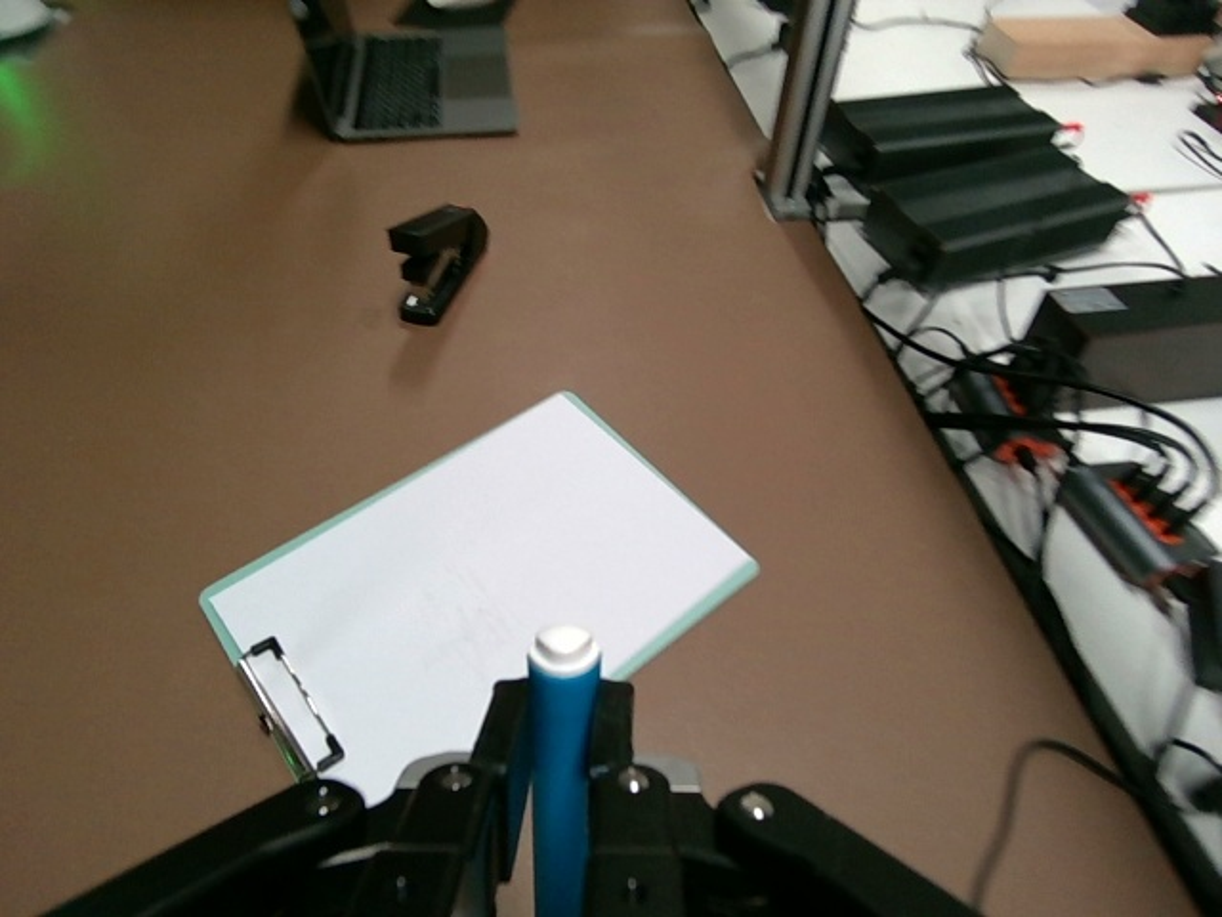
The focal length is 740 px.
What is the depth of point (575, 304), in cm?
69.0
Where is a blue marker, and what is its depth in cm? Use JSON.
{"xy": [566, 658], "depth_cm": 14.6}
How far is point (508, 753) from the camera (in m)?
0.131
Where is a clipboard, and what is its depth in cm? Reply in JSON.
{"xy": [371, 635], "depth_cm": 46.8}
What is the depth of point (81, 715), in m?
0.432
